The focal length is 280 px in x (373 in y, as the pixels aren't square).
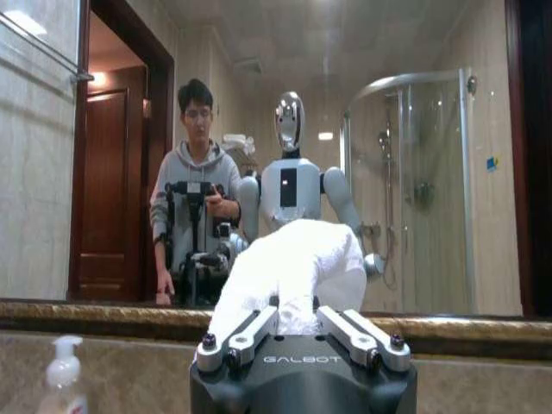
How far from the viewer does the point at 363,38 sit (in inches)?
78.42

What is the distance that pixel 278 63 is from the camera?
213.9 cm

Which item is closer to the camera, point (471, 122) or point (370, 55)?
point (471, 122)

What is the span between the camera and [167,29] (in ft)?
5.724

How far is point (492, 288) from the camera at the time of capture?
142.2 centimetres

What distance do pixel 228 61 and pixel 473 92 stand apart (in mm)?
1630

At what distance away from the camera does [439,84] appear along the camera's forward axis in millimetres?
1807

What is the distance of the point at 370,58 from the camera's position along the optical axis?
2140 mm

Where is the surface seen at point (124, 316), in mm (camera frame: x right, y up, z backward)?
(-241, -129, -431)

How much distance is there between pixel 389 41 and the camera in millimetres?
2026

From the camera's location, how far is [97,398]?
0.425 m

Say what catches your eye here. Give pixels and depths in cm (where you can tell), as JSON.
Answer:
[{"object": "soap bottle", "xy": [64, 380], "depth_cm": 36.1}, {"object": "mirror", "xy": [430, 197]}, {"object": "towel", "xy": [289, 266]}]

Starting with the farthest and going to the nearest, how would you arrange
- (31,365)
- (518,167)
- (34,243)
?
1. (518,167)
2. (34,243)
3. (31,365)

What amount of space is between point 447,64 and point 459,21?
8.13 inches

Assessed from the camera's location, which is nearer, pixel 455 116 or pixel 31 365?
pixel 31 365

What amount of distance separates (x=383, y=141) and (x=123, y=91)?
1931mm

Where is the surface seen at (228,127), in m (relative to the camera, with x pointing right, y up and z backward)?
(-0.372, 0.449, -2.080)

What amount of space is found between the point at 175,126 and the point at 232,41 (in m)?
0.622
